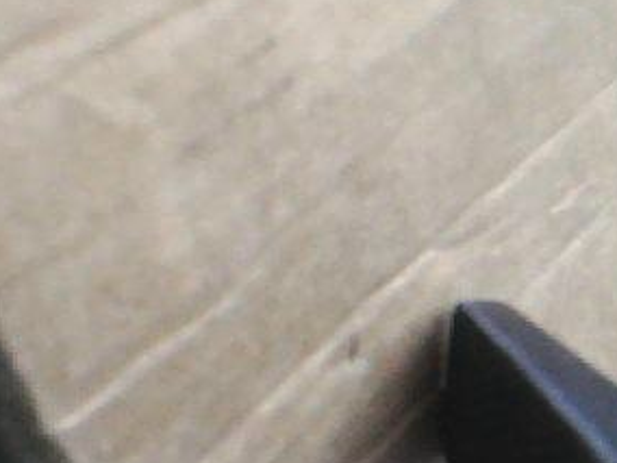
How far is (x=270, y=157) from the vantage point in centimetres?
10.1

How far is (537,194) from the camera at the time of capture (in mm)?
139

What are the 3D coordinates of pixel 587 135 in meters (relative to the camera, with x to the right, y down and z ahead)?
(0.035, -0.013, 0.145)

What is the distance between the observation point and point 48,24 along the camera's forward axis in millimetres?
80

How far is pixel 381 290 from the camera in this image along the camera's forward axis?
0.389 feet

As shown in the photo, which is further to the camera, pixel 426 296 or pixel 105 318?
pixel 426 296

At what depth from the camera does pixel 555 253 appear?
0.476ft

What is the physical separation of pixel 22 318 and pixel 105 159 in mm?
14

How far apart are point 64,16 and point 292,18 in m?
0.026

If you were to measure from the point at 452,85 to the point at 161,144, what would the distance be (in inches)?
1.64

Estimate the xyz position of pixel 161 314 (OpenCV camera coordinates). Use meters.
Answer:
(-0.013, 0.007, 0.095)

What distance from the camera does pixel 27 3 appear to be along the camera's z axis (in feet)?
0.257

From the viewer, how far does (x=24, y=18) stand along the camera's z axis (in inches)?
3.08

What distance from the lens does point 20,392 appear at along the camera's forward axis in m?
0.087

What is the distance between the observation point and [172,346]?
9.7 cm

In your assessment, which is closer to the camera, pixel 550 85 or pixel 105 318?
pixel 105 318

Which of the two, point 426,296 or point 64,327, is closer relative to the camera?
point 64,327

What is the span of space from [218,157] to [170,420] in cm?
2.4

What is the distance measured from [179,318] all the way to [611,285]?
8.2cm

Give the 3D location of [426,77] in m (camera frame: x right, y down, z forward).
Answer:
(0.013, -0.016, 0.116)
